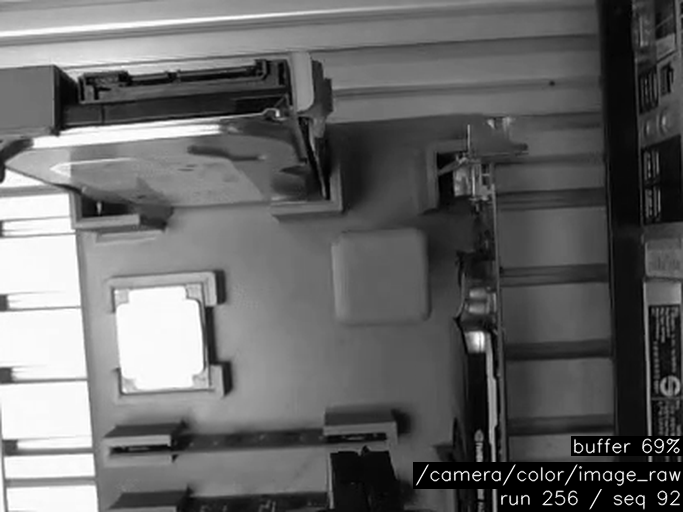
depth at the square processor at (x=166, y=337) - 12.4 inches
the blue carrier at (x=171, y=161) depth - 8.5 inches
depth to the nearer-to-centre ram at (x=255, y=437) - 12.8 inches
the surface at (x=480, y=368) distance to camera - 10.1 inches
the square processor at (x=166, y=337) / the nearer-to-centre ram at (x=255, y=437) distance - 2.7 inches
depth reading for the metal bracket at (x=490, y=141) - 8.3 inches
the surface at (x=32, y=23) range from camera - 13.5 inches
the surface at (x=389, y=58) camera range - 13.4 inches
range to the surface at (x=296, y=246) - 12.9 inches
